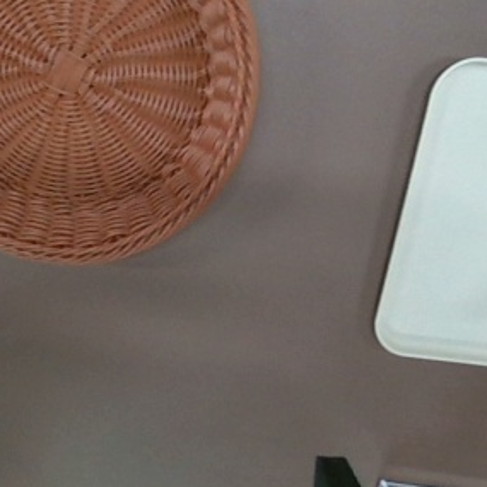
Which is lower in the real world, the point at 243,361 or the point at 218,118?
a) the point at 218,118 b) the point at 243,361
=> b)
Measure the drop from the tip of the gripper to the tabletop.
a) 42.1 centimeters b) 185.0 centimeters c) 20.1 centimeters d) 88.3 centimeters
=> a)
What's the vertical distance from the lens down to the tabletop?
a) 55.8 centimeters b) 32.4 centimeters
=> a)
